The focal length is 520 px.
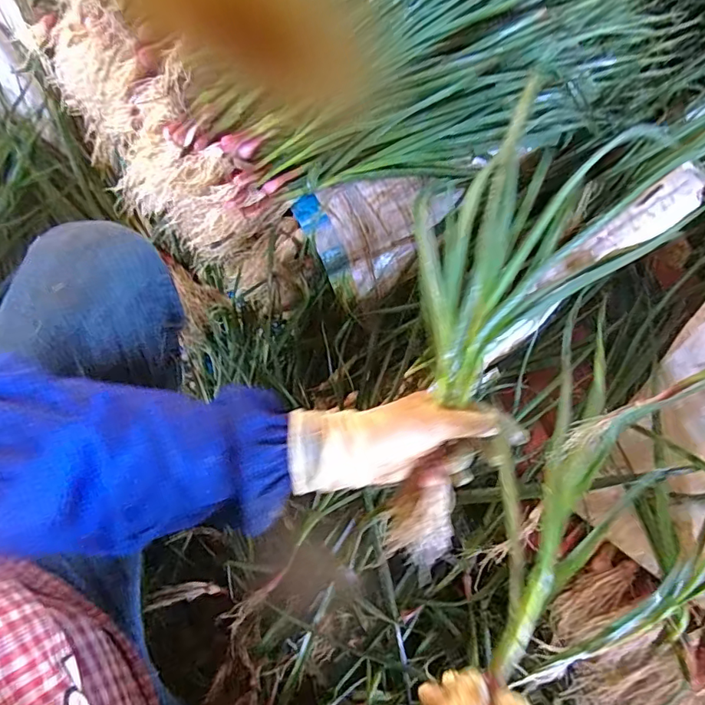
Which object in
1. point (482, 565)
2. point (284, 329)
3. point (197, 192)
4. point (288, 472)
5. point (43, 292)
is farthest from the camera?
point (284, 329)

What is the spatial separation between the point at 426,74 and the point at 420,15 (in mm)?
59

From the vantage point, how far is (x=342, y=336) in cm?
59.2

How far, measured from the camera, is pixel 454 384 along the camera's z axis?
16.98 inches

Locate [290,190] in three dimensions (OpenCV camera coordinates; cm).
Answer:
(-6.6, -17.2, 55.3)

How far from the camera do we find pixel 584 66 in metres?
0.568

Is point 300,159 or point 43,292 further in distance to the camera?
point 300,159

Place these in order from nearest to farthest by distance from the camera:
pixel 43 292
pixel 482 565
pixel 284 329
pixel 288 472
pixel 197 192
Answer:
pixel 288 472 → pixel 43 292 → pixel 482 565 → pixel 197 192 → pixel 284 329

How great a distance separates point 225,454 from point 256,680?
0.308m

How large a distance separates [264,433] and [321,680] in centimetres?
31.1

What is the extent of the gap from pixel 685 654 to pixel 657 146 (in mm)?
488

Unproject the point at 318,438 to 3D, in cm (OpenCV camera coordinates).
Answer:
(-2.6, 6.5, 39.1)

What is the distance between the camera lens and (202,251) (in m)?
0.611

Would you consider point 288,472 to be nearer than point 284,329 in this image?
Yes

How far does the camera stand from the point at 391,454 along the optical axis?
401mm

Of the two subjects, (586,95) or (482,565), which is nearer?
(482,565)

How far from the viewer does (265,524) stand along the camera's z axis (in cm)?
39.8

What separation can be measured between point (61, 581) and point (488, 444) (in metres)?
0.373

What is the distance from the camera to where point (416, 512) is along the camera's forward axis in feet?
1.370

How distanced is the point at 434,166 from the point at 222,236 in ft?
0.801

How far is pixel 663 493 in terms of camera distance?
0.450 metres

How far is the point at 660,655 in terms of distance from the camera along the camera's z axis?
42.4cm

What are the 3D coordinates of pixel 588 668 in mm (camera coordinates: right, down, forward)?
(217, 292, 465)
